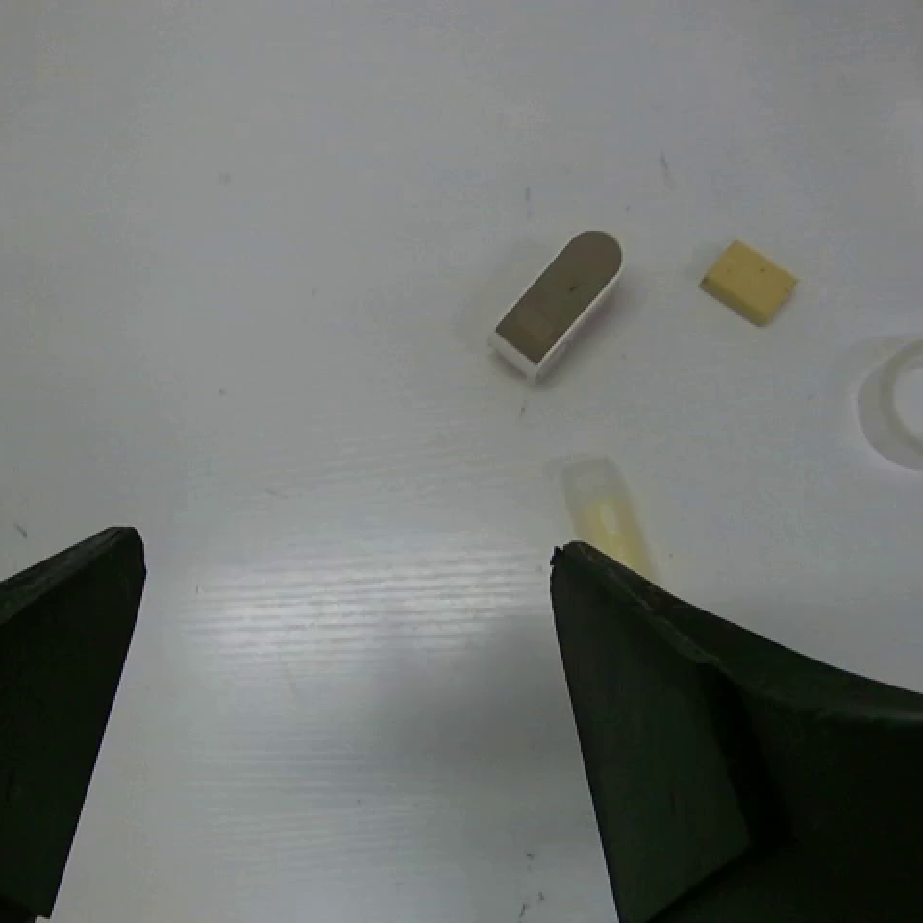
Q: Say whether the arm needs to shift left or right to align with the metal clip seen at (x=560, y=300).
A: Right
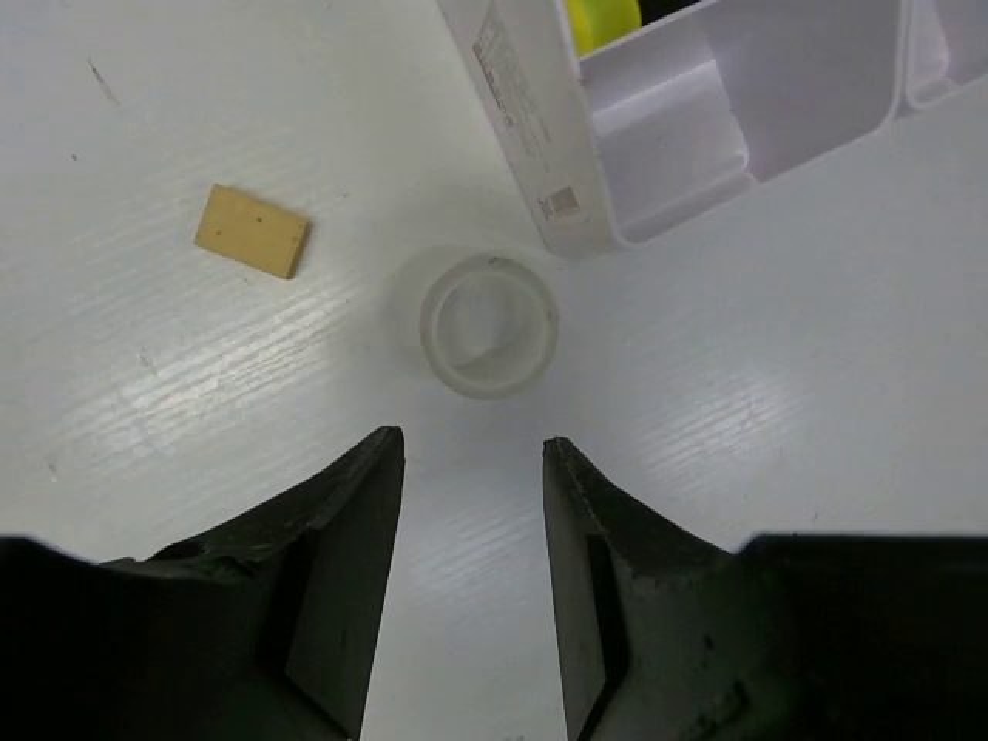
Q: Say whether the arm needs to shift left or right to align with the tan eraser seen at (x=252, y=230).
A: Left
